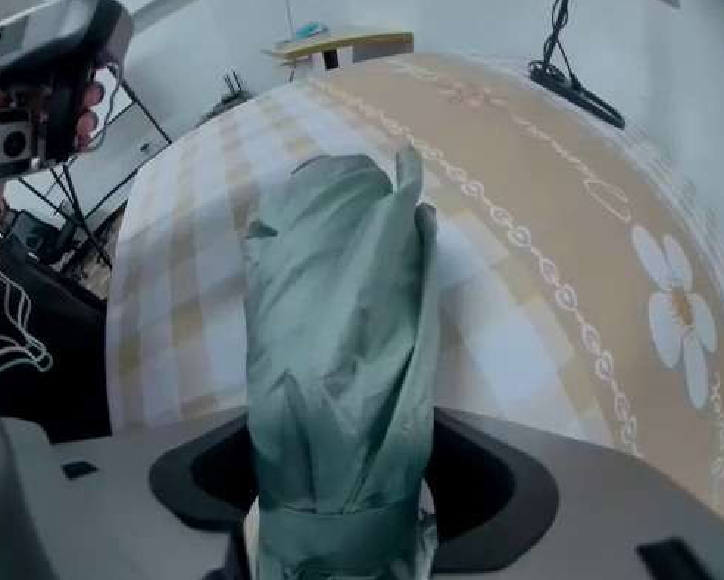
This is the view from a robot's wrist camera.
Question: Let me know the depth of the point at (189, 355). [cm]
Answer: 11.6 cm

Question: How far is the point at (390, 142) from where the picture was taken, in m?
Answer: 0.177 m

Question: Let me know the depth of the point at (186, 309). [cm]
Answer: 12.9 cm

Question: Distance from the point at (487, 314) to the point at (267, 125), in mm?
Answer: 284 mm

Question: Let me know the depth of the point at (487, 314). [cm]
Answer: 11.9 cm

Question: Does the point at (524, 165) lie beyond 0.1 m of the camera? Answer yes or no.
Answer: yes

